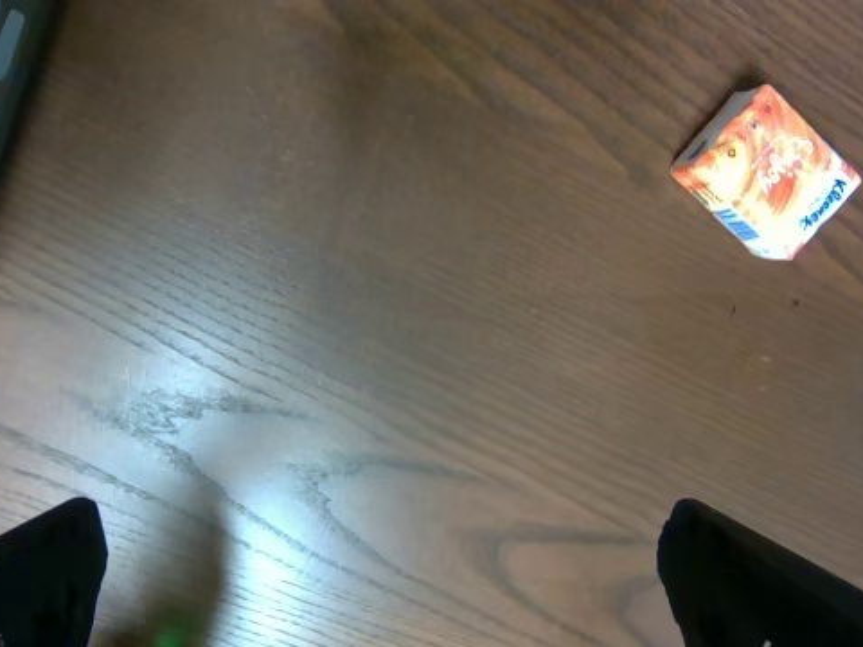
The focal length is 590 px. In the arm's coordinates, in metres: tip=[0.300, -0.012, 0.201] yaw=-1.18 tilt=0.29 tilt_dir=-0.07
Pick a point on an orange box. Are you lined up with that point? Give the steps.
Orange box: pixel (761, 169)
Going straight down, the gripper lands at: (324, 312)
Gap right in the picture ~ 0.208 m
Gap up in the picture ~ 0.072 m
Picture right, in the arm's axes = (cos(yaw), sin(yaw)) = (cos(-1.18), sin(-1.18)) = (0.381, -0.925)
Picture up, in the arm's axes = (-sin(yaw), cos(yaw)) = (0.925, 0.381)
Move = gap right * picture right + gap up * picture up = 0.208 * (0.381, -0.925) + 0.072 * (0.925, 0.381) = (0.146, -0.165) m
Target = tip + move = (0.300, -0.012) + (0.146, -0.165) = (0.446, -0.177) m
Length of the move = sqrt(0.146**2 + (-0.165)**2) = 0.220 m
Lined up (within 0.02 m)? 0.220 >= 0.02, so no
